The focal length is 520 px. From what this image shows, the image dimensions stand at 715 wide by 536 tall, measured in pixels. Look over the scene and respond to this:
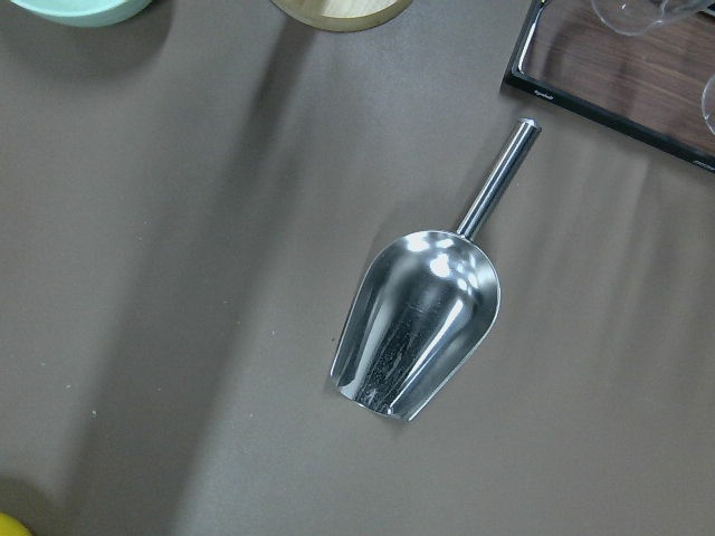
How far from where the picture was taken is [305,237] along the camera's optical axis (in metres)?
0.40

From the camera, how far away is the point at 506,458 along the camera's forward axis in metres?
0.41

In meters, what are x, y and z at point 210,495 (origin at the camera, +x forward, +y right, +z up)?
(0.385, -0.111, -0.171)

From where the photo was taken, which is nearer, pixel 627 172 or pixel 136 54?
pixel 136 54

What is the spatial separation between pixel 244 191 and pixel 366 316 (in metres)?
0.13

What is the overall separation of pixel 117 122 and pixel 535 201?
0.33 m

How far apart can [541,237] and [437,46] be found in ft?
0.57

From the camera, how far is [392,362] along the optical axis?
1.255 ft

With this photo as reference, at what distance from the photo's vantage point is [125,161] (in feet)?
1.26

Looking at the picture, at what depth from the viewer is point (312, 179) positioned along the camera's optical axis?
397 mm

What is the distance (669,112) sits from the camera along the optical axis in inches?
16.51

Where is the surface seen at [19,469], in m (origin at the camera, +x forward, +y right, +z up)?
(0.373, -0.246, -0.148)

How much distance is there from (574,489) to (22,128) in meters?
0.51

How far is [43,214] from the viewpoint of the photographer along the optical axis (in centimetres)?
37.9

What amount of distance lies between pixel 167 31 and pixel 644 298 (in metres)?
0.43

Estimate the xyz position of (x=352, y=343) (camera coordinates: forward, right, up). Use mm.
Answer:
(383, -5, -57)

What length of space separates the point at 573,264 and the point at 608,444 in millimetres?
148

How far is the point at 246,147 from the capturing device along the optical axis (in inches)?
15.49

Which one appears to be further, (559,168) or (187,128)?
(559,168)

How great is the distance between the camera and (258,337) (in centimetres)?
39.1
